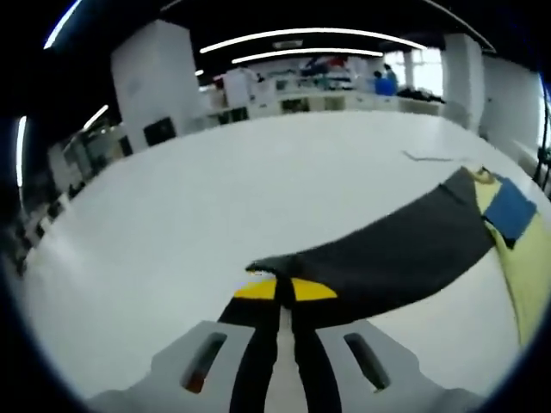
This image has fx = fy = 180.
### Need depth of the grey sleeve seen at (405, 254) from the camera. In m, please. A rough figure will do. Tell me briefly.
The grey sleeve seen at (405, 254) sits 0.15 metres from the camera.

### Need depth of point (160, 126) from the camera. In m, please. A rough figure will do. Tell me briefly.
Point (160, 126) sits 1.73 metres from the camera.

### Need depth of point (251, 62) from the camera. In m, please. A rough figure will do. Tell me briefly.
Point (251, 62) sits 4.59 metres from the camera.

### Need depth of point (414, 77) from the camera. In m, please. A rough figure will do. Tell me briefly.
Point (414, 77) sits 3.25 metres from the camera.

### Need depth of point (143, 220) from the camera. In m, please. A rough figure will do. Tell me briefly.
Point (143, 220) sits 0.27 metres from the camera.

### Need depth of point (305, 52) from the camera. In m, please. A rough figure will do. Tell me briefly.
Point (305, 52) sits 4.41 metres from the camera.

